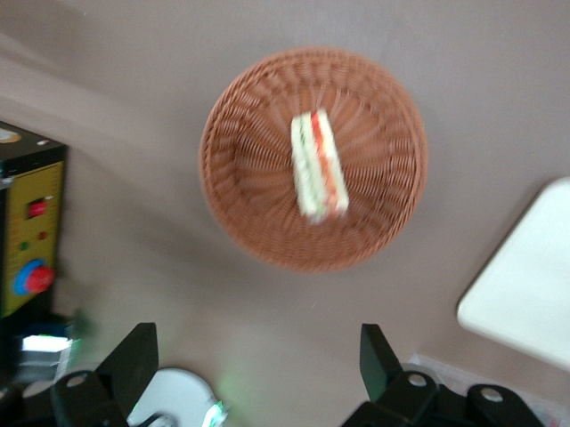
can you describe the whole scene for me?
a round brown woven basket with a wrapped sandwich in it sits on a plain greyish surface. on the left is a black and yellow box with a red button, and on the right is part of a white object with a rounded corner. two black gripper fingers poke in at the bottom, with a round white thing partly hidden behind the left one.
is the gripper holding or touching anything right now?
no, the black gripper fingers are open and not holding anything.
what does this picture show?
it's a view from a robot gripper looking down at a sandwich in a round woven basket, with a yellow and black control box off to the left.
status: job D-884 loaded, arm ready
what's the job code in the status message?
job D-884
Does the tray seen at (x=525, y=312) appear closer to the camera than the sandwich seen at (x=318, y=168) in this picture? (yes/no)
no
